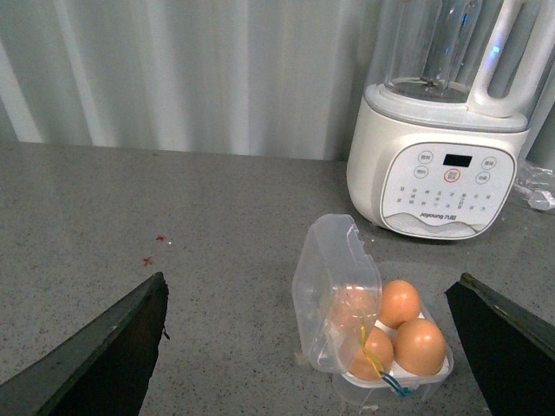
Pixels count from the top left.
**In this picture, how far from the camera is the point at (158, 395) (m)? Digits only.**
0.274

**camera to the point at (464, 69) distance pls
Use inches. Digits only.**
17.0

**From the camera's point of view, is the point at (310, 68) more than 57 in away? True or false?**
false

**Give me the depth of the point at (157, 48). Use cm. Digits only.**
59.8

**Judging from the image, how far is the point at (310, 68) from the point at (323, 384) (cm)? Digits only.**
50.8

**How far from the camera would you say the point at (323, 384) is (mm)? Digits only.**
290

